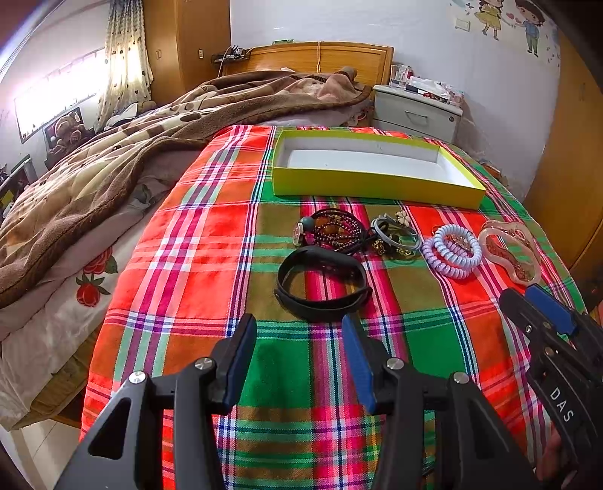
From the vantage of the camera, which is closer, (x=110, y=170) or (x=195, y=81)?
(x=110, y=170)

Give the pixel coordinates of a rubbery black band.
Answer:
[322,283]

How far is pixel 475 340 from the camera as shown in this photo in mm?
125

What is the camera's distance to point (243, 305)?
153mm

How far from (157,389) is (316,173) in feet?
0.72

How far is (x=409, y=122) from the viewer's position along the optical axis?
2.555 feet

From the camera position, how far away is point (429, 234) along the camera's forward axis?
20.5 cm

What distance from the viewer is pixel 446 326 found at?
0.14 metres

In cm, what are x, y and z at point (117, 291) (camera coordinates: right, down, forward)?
(-15.3, 2.7, 15.2)

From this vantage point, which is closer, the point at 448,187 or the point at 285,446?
the point at 285,446

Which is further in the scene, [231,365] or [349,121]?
[349,121]

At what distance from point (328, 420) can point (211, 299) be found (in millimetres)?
111

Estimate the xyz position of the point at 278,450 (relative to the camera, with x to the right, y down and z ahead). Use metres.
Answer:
(-0.010, 0.100, 0.091)

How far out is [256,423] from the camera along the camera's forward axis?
0.10 metres

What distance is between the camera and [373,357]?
0.269 ft

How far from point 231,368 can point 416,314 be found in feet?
0.42

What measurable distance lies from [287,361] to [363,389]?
0.06 meters

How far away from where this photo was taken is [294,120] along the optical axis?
59.0 centimetres
